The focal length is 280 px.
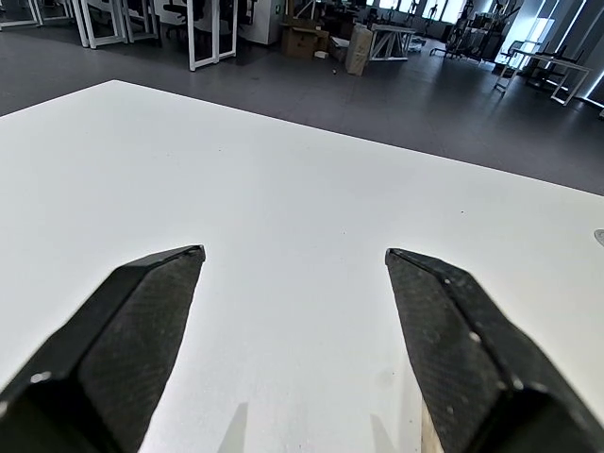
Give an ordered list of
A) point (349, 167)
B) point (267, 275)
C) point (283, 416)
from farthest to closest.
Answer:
point (349, 167)
point (267, 275)
point (283, 416)

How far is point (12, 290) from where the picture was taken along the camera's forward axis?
160 mm

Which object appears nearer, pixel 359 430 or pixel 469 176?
pixel 359 430

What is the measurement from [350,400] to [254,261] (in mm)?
106

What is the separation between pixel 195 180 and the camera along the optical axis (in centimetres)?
26.8

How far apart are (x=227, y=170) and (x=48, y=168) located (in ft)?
0.496

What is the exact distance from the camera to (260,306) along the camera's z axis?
0.176 meters

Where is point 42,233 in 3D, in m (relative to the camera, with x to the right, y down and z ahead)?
(-0.178, -0.006, 0.194)

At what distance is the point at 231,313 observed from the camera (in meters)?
0.169

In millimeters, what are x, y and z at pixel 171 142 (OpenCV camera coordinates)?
(-145, -110, 316)

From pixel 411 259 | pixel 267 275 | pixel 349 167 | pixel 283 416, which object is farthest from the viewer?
pixel 349 167

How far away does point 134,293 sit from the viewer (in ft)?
0.203

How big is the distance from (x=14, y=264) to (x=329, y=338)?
7.76 inches

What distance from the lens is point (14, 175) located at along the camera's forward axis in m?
0.235

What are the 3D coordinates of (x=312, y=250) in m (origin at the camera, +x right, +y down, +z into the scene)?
(0.007, 0.007, 0.221)

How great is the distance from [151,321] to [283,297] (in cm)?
12.0

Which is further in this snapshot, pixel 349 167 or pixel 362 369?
pixel 349 167

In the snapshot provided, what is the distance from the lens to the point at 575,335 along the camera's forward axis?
0.198m

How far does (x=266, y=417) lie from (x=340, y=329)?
0.063 metres

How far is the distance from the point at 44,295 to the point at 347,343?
0.175 m

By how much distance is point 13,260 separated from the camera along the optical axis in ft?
0.573

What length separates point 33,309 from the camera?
15.4 cm
